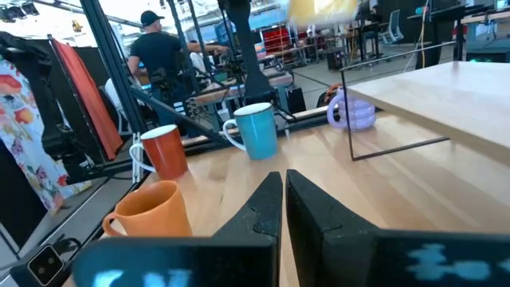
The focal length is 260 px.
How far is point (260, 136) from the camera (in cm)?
61.8
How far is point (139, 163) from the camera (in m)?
0.669
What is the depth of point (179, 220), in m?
0.348
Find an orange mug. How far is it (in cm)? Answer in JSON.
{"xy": [149, 212], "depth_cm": 31.4}
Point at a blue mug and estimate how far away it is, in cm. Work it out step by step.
Position in the image: (253, 120)
Endpoints: (245, 106), (254, 158)
Apparent size = √((254 - 245)² + (158 - 106)²) = 53 px
True size ≈ 13.2 cm
Depth = focal length × true size / apparent size = 260 × 13.2 / 53 = 64.8 cm
